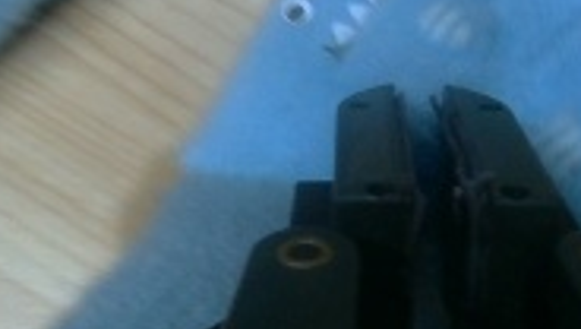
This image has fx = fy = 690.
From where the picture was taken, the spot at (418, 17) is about 10.8 centimeters away.
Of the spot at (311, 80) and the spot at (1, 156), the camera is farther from the spot at (1, 156).
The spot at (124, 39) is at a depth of 13.7 centimeters.
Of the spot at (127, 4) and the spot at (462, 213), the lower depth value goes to the spot at (462, 213).
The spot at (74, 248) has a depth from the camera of 12.7 centimeters.
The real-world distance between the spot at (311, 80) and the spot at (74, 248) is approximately 5.3 centimeters.
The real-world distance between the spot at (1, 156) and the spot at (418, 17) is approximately 8.2 centimeters.
